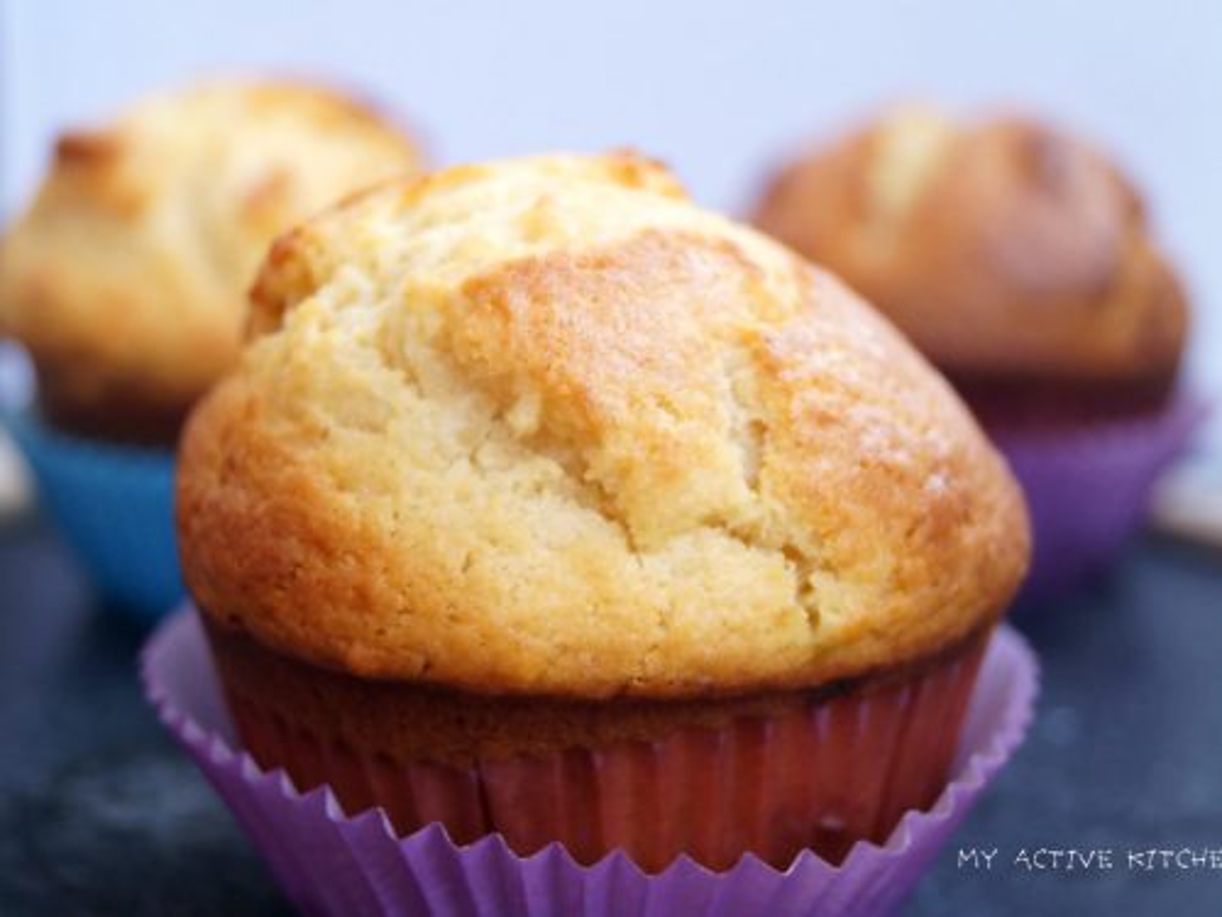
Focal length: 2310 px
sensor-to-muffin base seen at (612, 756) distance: 0.19 m.
